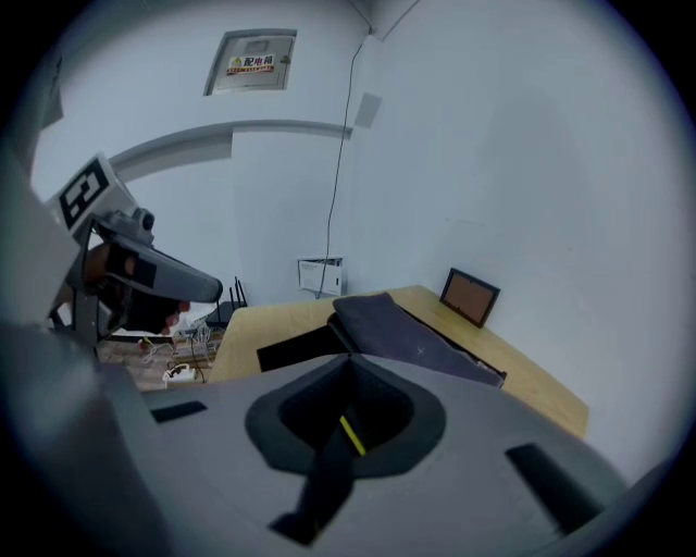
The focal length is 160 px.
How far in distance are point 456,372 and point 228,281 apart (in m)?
1.191

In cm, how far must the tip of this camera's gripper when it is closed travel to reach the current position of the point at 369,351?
10.9

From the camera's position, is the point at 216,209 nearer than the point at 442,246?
No

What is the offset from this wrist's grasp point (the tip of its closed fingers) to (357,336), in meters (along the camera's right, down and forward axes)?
(0.018, 0.034, 0.115)

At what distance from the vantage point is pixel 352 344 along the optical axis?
0.223 m

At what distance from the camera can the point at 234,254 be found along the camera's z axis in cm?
88.4

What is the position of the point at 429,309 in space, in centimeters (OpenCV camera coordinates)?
(22.7, 9.9, 43.5)

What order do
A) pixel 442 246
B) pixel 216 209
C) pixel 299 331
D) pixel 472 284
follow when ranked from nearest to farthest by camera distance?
pixel 299 331
pixel 472 284
pixel 442 246
pixel 216 209

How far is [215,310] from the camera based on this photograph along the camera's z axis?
2.768ft

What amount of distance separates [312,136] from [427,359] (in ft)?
3.537

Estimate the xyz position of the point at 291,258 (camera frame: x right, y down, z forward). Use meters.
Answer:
(-0.345, -0.098, 0.957)

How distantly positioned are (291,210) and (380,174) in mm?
508

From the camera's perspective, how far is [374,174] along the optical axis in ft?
2.537

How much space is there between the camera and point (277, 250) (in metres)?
0.913

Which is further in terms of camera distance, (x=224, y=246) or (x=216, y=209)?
(x=224, y=246)

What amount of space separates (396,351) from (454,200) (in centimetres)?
45.1

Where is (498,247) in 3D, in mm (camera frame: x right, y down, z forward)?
(357, -65, 310)

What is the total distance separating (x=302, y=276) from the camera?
1.010m

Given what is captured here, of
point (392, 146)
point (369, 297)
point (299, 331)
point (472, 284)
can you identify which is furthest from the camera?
point (392, 146)

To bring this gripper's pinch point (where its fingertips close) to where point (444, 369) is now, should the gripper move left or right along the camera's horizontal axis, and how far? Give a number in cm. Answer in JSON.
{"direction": "right", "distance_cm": 12.1}

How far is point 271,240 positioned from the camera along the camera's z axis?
2.890 feet

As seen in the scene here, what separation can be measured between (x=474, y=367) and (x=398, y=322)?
0.128 meters

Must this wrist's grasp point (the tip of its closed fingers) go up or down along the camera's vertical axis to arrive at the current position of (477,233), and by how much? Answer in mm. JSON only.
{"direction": "up", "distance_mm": 160}

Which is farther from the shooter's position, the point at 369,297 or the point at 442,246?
the point at 442,246

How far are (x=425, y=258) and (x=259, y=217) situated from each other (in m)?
0.851

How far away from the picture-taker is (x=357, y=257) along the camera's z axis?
1022 mm

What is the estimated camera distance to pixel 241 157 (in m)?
0.665
